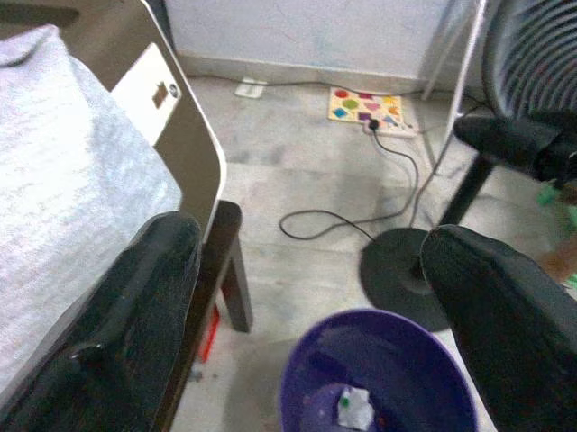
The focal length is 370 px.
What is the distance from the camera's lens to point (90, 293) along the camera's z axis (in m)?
0.065

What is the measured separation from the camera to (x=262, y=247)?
40.07 inches

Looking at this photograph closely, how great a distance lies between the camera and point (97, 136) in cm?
19.7

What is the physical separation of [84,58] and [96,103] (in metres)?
0.044

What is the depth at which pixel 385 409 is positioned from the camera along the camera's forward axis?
0.750 m

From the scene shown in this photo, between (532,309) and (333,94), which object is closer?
(532,309)

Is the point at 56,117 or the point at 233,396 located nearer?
the point at 56,117

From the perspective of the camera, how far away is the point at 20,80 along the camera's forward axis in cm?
18.7

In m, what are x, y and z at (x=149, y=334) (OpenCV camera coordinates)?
(-0.026, 0.022, 0.067)

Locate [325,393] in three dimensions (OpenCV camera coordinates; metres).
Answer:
(0.076, 0.385, 0.786)

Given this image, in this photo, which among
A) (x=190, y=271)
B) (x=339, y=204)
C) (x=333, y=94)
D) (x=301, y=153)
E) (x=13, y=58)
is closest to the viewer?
(x=190, y=271)

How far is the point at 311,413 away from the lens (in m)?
0.765

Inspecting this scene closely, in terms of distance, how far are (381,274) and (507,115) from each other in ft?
1.914

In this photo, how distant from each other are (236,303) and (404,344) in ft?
1.109

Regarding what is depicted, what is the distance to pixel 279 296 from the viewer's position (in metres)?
0.934

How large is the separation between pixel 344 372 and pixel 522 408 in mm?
762

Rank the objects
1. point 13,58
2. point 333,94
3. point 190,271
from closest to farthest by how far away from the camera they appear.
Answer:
1. point 190,271
2. point 13,58
3. point 333,94

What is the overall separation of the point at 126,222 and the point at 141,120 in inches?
4.47

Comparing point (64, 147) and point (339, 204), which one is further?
point (339, 204)

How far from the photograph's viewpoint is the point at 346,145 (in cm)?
126.9

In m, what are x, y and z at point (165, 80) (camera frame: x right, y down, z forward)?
(-0.108, -0.117, 0.317)

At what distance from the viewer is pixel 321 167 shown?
1.203 m

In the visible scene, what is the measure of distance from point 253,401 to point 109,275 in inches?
32.60
